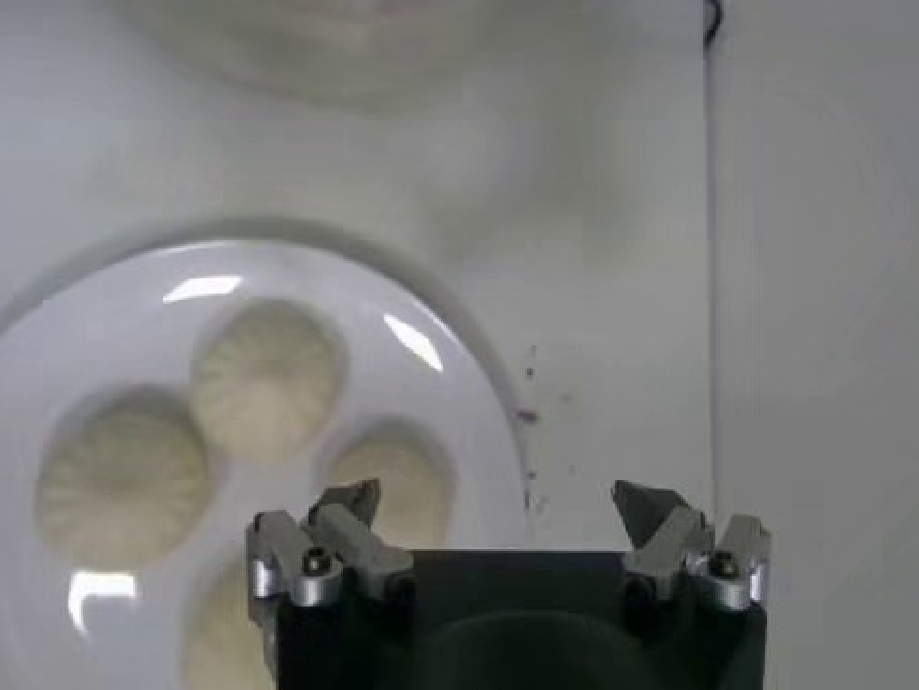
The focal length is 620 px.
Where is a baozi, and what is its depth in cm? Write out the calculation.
Position in the image: (267, 377)
Endpoints: (217, 447), (317, 323)
Span in the image = sqrt((317 - 217)^2 + (447 - 323)^2) = 159 px
Real span: about 8.8 cm
Depth = focal length * real span / span in the image = 620 * 8.8 / 159 = 34.3 cm
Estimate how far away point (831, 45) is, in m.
0.447
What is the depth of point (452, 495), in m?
0.369
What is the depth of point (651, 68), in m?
0.438
